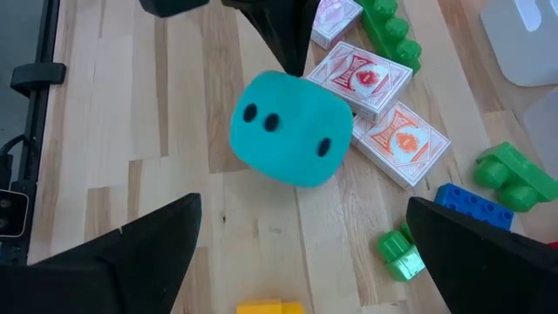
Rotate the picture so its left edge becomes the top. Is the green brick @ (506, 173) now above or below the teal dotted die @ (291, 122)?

below

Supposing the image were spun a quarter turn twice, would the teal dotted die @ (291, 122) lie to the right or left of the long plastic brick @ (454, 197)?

right

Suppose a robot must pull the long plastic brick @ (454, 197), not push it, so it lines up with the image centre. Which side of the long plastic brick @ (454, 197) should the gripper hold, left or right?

left

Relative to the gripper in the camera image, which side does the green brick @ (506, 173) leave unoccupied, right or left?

left

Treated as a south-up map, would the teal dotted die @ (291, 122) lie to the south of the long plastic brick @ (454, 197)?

yes

